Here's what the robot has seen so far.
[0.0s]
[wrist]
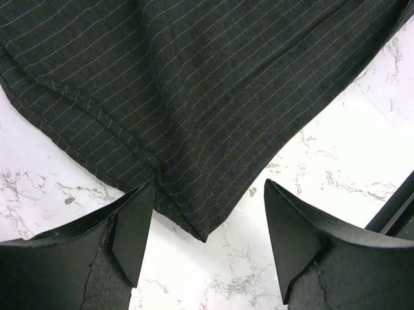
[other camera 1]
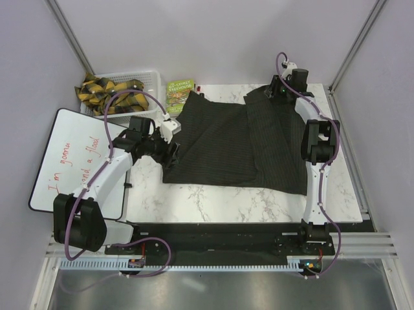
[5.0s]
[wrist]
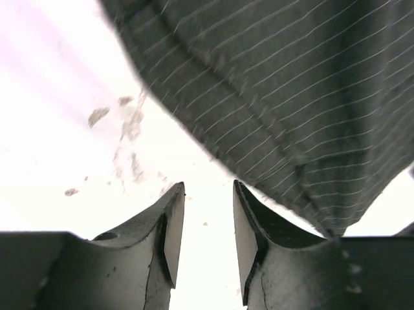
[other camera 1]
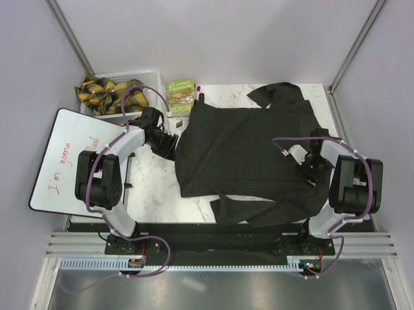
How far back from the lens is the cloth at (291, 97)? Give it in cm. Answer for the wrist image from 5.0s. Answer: 18.2cm
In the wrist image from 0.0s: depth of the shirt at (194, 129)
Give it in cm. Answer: 23.7cm
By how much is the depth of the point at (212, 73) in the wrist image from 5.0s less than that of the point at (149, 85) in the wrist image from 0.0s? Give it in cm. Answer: 8.3cm
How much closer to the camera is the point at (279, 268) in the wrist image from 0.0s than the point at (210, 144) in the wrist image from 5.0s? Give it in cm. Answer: 7.3cm
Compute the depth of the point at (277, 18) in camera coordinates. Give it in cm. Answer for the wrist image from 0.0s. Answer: 25.6cm
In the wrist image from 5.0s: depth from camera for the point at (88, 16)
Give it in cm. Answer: 14.3cm
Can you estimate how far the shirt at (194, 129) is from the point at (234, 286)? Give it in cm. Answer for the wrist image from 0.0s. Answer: 18.5cm
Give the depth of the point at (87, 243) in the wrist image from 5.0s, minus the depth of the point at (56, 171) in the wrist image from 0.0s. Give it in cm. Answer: -20.9cm
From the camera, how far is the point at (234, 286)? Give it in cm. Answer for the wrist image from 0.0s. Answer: 28.7cm
